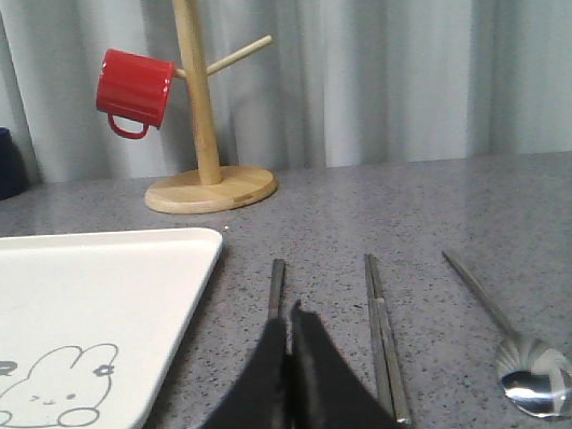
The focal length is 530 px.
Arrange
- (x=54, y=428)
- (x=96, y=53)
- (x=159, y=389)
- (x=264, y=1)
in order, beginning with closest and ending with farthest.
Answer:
1. (x=54, y=428)
2. (x=159, y=389)
3. (x=264, y=1)
4. (x=96, y=53)

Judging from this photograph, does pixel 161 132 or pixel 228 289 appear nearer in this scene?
pixel 228 289

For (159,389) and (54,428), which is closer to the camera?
(54,428)

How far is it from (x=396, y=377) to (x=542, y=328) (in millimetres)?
98

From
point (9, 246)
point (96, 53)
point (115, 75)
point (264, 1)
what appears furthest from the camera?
point (96, 53)

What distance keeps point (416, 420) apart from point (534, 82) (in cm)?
51.5

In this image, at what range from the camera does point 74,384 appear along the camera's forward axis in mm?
291

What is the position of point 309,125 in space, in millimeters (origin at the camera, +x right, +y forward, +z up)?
(30, 674, 113)

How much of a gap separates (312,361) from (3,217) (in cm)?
58.2

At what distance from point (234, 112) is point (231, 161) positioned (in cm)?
6.6

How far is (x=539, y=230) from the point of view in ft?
1.437

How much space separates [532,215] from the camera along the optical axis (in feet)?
1.537

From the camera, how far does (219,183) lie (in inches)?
23.67

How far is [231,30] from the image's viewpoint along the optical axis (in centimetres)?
63.0

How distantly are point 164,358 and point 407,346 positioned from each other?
0.135 m

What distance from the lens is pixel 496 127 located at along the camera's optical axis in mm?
659

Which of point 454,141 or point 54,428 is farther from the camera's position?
point 454,141

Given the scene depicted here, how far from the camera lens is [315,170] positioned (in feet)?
2.171

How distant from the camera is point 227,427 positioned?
2.89 inches

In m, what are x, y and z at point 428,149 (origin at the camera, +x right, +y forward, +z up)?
(0.178, 0.667, 0.082)

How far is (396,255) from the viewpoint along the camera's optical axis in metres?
0.414

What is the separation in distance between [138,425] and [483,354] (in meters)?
0.181

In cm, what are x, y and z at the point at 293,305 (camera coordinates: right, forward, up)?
(0.5, 35.3, -6.0)
